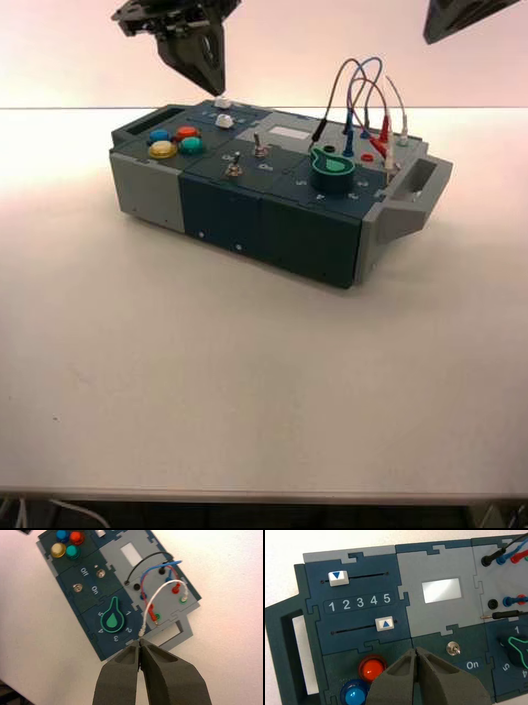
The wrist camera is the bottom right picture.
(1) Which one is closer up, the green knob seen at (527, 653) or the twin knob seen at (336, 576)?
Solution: the twin knob
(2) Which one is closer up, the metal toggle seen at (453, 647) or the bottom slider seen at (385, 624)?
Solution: the bottom slider
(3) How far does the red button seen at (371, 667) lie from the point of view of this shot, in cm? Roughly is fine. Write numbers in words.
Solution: eighteen centimetres
